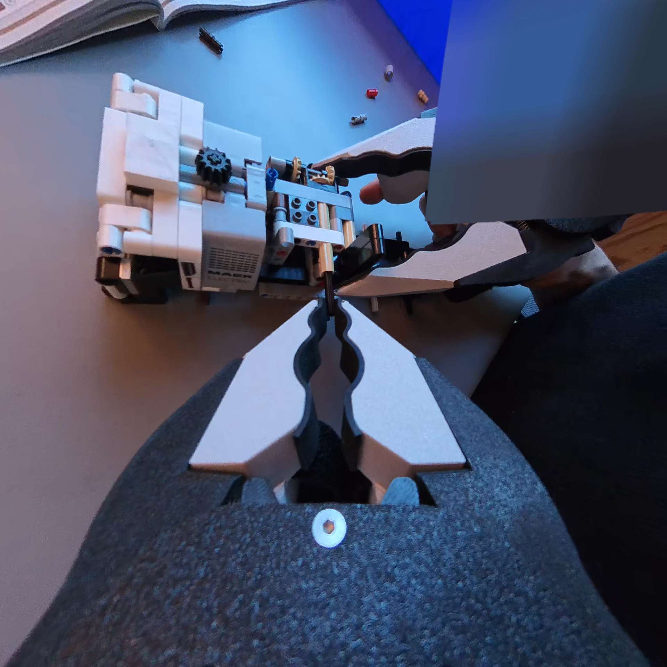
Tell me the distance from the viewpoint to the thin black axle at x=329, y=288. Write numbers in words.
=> six inches
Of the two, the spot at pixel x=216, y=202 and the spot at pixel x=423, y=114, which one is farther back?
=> the spot at pixel x=423, y=114
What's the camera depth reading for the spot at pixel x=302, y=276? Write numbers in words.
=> six inches
